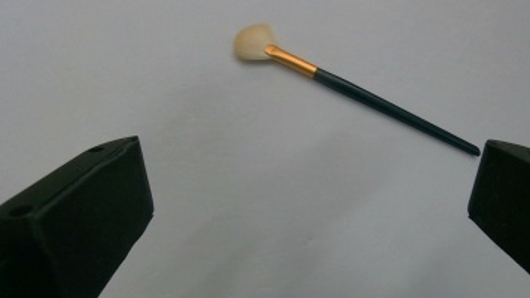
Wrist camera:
Can the hand, opened 0.059 metres, get around the tan bristle tuft?
(A) No
(B) Yes
(B) Yes
Distance of the tan bristle tuft at (x=255, y=36) relative to the dark handle at (x=325, y=78)?
(A) 0.035 metres
(B) 0.086 metres
(C) 0.055 metres
(C) 0.055 metres
